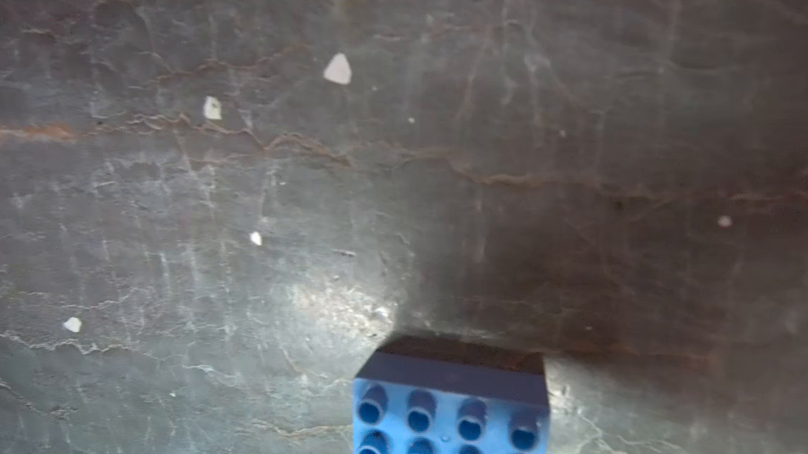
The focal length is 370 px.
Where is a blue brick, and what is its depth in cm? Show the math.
Pixel: (452, 423)
Edges: (352, 412), (547, 439)
Apparent size = sqrt((547 - 352)**2 + (439 - 412)**2) = 197 px
Actual size ~ 6.2 cm
Distance = focal length * actual size / apparent size = 370 * 6.2 / 197 = 11.6 cm
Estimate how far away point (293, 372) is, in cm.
14.7
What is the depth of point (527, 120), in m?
0.112
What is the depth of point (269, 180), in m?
0.130
